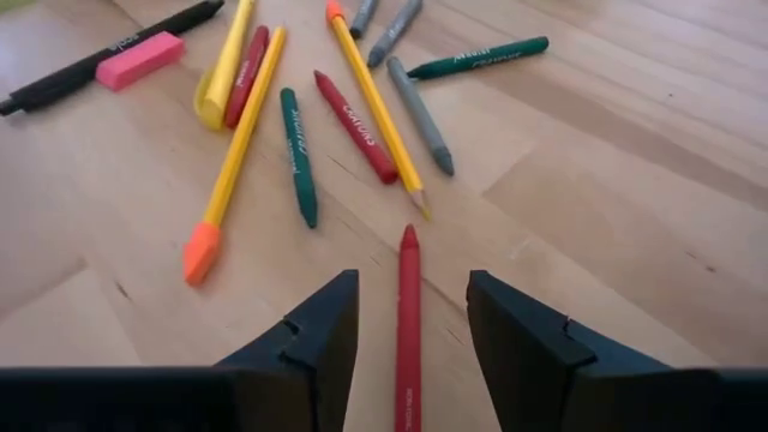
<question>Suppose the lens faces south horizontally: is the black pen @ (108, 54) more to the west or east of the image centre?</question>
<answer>east</answer>
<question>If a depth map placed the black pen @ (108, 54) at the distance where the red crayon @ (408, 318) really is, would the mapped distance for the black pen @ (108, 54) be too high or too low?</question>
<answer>too low</answer>
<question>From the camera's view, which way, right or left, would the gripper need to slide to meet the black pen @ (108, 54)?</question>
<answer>left</answer>
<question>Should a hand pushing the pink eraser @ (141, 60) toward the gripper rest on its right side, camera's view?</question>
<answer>no</answer>
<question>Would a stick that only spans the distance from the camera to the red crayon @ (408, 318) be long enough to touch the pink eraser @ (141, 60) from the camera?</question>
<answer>no</answer>
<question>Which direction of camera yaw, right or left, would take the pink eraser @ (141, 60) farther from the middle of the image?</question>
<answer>right</answer>
